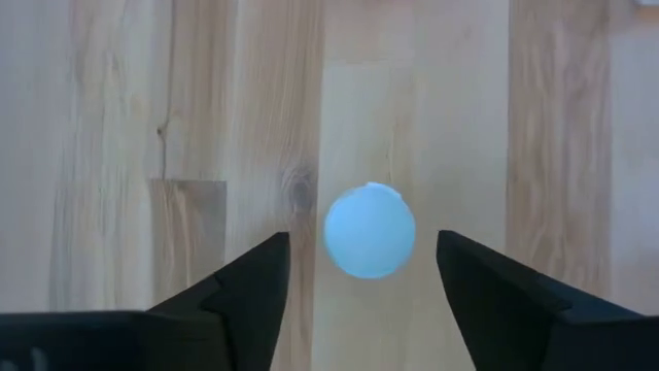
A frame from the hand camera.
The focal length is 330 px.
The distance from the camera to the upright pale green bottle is 4 inches.
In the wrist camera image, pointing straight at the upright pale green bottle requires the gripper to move up.
